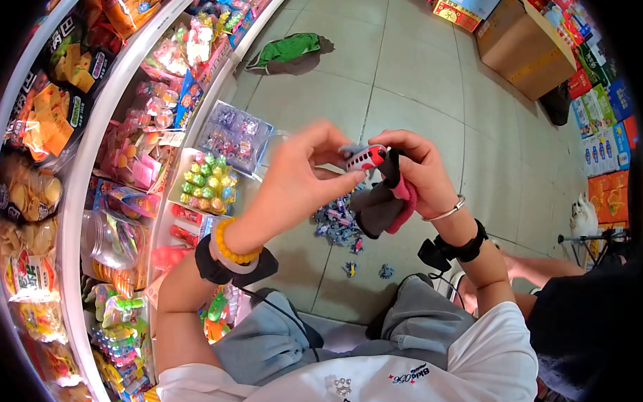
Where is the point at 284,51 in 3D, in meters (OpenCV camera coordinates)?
(-0.139, -0.572, 0.677)

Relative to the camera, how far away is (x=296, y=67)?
678mm

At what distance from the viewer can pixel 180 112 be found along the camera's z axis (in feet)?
1.331

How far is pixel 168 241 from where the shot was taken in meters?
0.469

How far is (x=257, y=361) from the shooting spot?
214 millimetres

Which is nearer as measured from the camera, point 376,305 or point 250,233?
point 250,233

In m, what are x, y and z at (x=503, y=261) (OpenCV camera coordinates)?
(0.283, 0.093, 0.237)

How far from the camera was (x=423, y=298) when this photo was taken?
1.309 ft

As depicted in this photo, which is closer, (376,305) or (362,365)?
(362,365)

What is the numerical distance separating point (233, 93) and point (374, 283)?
803 millimetres

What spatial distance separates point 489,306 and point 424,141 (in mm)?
260

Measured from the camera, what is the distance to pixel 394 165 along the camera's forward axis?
0.621ft

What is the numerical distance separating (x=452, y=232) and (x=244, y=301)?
1.890 feet

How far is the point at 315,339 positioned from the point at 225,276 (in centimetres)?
52.1

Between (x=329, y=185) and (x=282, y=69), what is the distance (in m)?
0.690

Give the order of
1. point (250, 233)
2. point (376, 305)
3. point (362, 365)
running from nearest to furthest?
point (250, 233) → point (362, 365) → point (376, 305)

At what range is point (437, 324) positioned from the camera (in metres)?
0.264

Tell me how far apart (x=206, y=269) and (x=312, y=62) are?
76.5cm

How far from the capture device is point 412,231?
630 mm

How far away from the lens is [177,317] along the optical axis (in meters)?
0.205

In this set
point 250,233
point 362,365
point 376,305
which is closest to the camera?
point 250,233

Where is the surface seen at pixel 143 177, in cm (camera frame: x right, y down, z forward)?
(-41.7, -5.4, 37.8)
